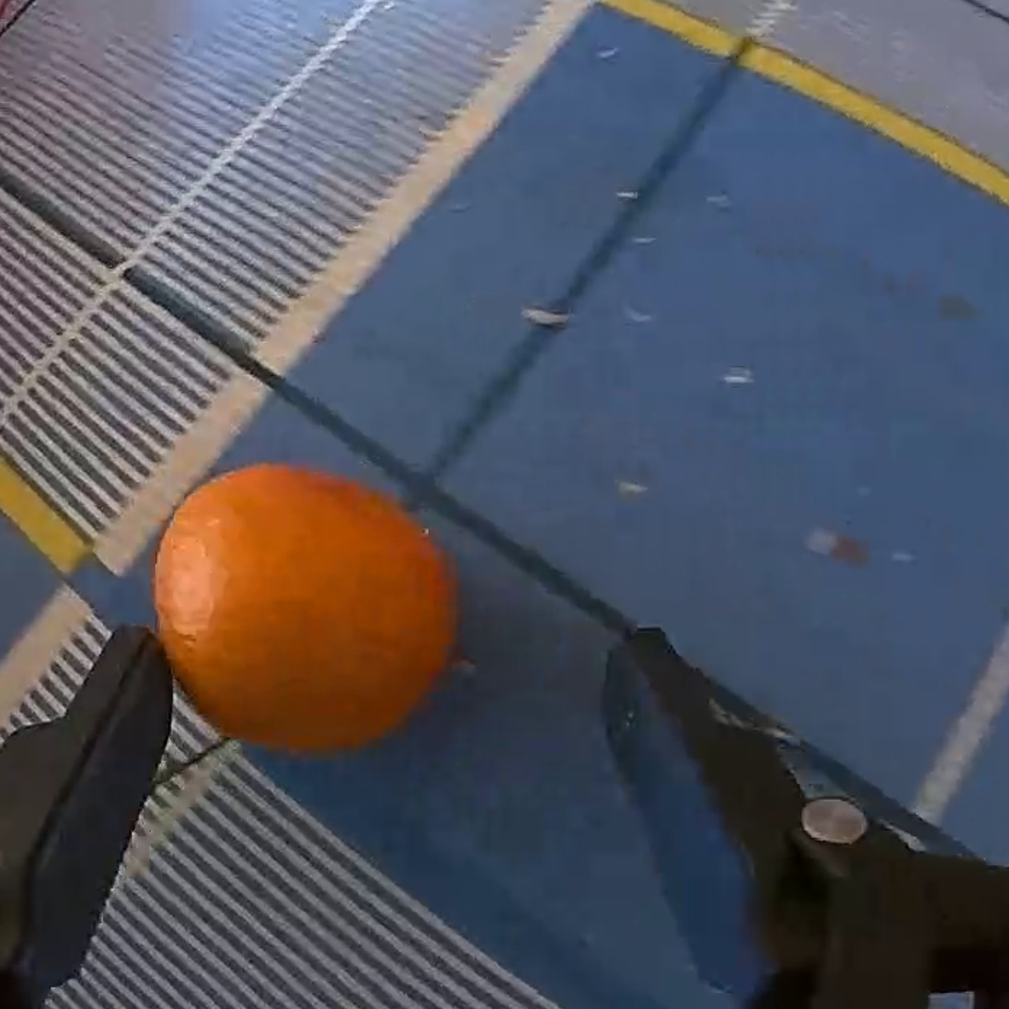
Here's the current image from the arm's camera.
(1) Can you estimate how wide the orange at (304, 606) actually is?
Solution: 1.6 in or so.
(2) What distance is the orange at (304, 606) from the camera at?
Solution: The camera is 4.1 in from the orange at (304, 606).
